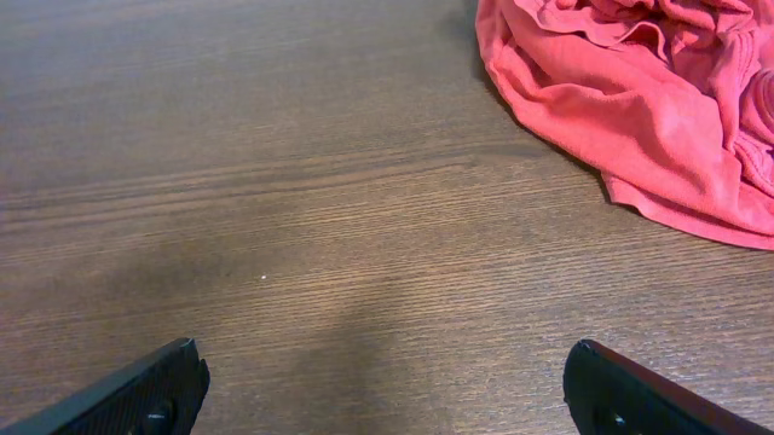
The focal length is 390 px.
Q: Quick one: fingertip distance to the red garment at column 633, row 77? (Unit: inches) Number only.
A: 8.8
